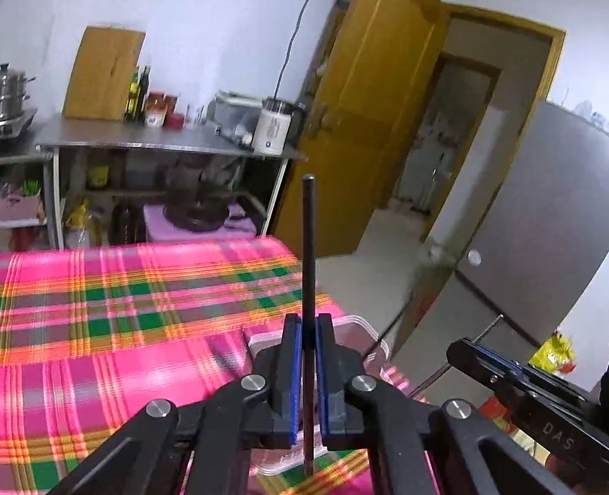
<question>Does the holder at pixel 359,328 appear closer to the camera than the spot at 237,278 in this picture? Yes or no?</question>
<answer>yes</answer>
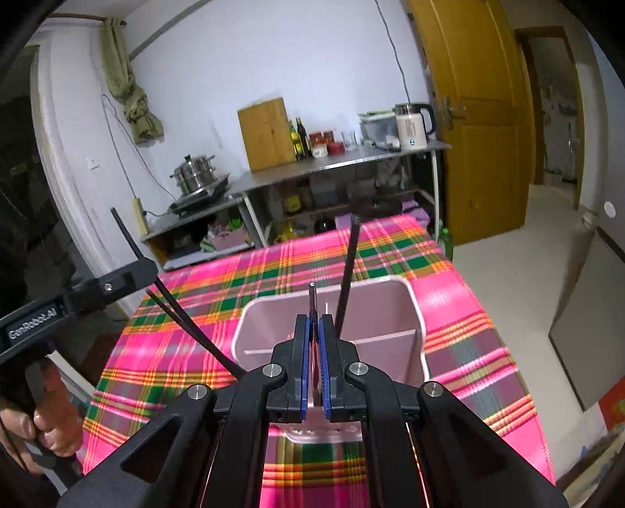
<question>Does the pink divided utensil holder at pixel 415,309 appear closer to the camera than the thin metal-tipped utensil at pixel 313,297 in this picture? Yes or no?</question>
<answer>no</answer>
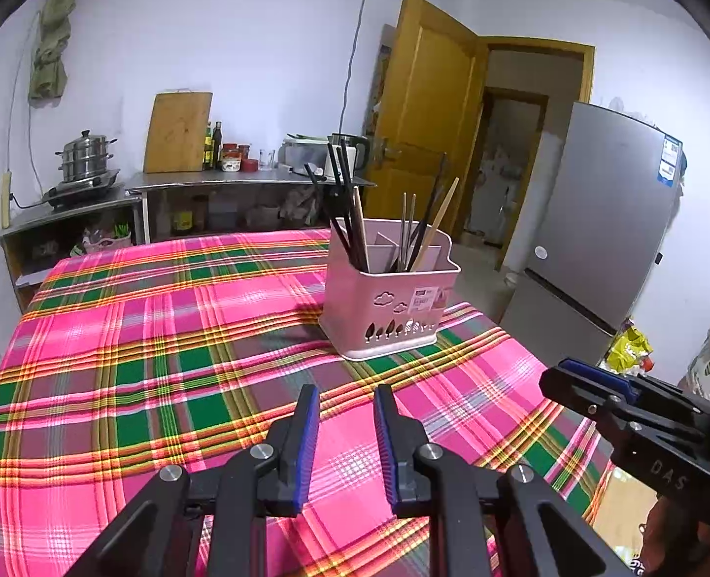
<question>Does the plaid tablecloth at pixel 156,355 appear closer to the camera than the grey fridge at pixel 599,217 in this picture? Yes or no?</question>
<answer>yes</answer>
